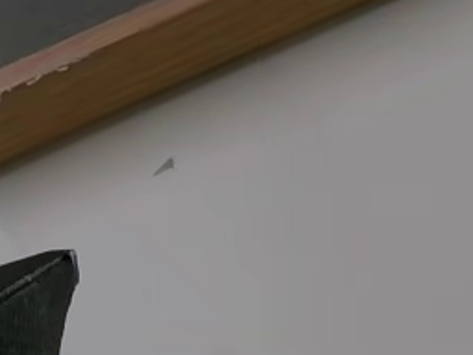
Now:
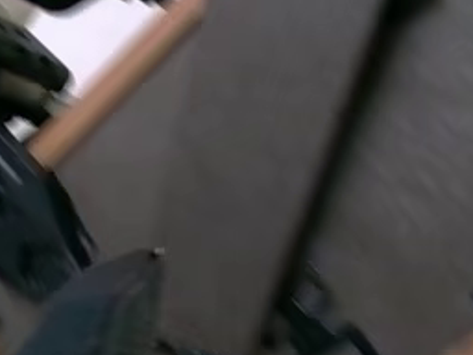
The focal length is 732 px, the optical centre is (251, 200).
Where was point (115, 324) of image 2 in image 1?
on the gripper
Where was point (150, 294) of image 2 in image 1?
on the gripper
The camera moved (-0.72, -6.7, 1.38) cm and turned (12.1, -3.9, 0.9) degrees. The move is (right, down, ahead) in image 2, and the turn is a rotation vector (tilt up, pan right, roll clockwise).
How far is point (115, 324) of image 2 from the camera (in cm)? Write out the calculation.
Same point in image 1: it moves with the camera, so can't triangulate
Depth ≈ 7.7 cm
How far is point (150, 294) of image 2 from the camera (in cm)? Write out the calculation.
Same point in image 1: it moves with the camera, so can't triangulate
Depth ≈ 8.8 cm
